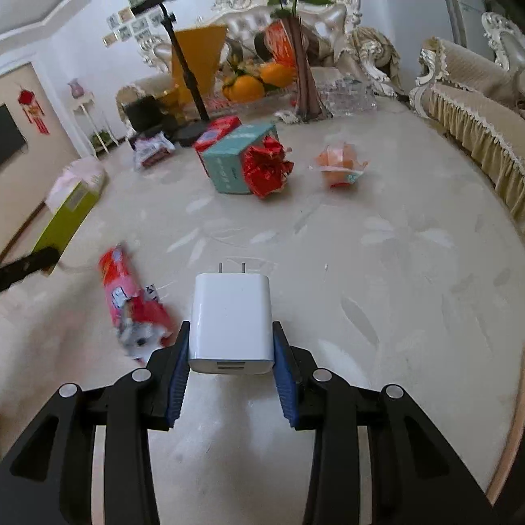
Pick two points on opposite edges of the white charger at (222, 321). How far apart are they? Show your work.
True span ≈ 3.6 cm
Opposite edges: (189, 321), (272, 323)
Apparent span = sqrt((272 - 189)^2 + (323 - 321)^2) = 83 px
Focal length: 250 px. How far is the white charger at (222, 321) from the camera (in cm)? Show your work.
Distance = focal length * true span / apparent span = 250 * 3.6 / 83 = 10.8 cm
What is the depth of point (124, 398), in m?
0.064
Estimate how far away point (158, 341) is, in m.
0.149
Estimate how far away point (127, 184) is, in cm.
38.5
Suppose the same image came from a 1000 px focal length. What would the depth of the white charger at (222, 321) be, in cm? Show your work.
Distance = focal length * true span / apparent span = 1000 * 3.6 / 83 = 43.4 cm
